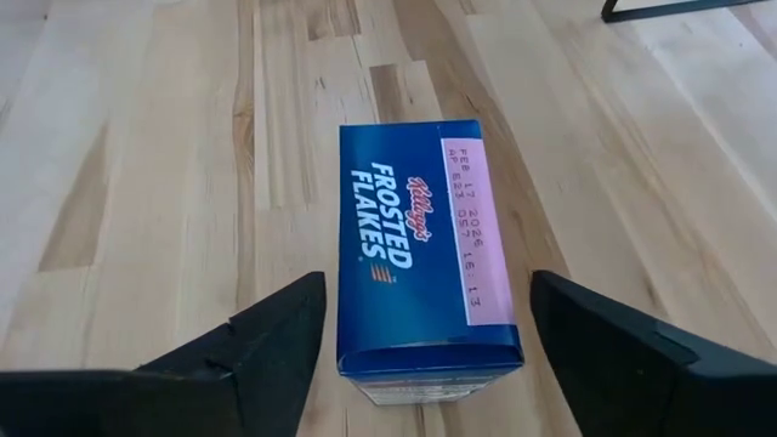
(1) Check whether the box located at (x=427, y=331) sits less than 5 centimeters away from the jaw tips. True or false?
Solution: true
